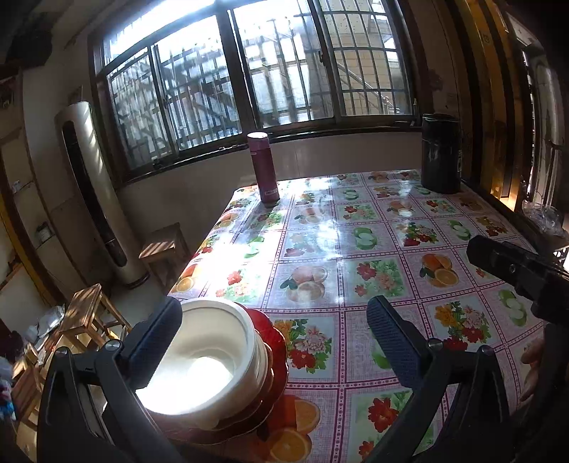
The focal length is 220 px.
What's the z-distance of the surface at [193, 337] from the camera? About 0.235 m
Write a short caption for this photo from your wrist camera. Dishes on a table by a window
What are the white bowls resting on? A red plate
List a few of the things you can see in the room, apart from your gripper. Table, bowls, purple bottle, dark canister, wooden stools, window
